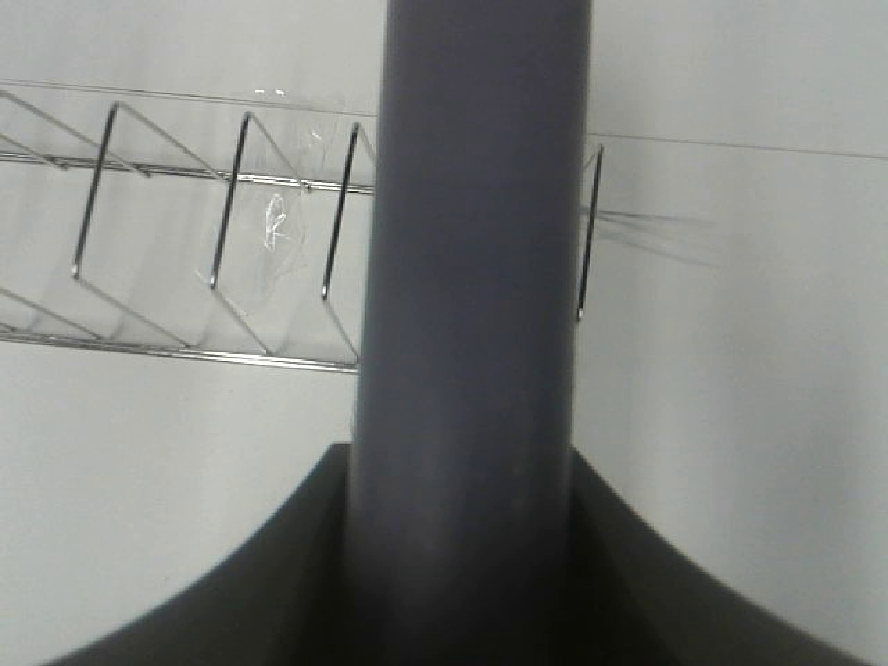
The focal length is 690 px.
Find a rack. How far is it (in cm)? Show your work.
Position in the image: (171, 343)
Opposite edges: (168, 357), (186, 145)
Span in pixels = √((186 - 168)² + (357 - 145)²) = 213 px
True span ≈ 9.7 cm
Depth = focal length · true span / span in pixels = 690 · 9.7 / 213 = 31.4 cm
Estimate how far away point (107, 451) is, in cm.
30.2
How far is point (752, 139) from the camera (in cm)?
33.2
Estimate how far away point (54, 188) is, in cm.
32.5
